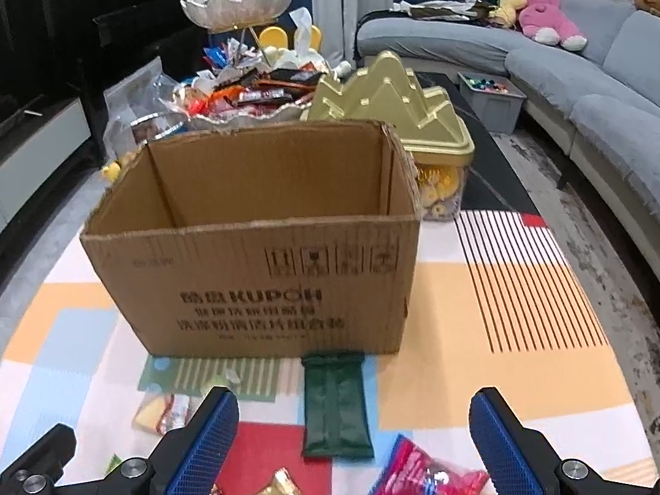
The camera sees the cardboard box at a depth of 22 cm.
The physical width of the dark green pouch comes out to 5 cm.
The dark green pouch lies at roughly 27 cm from the camera.
